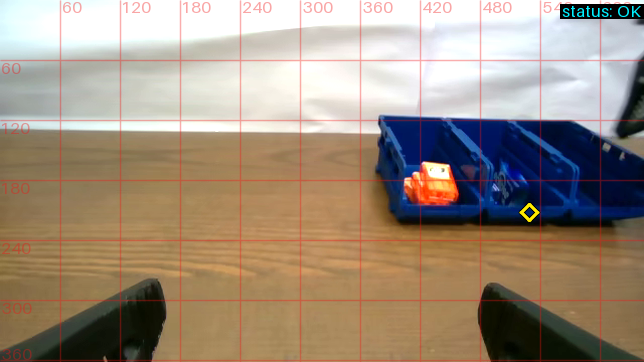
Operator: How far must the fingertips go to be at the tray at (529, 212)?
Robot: ~37.6 cm
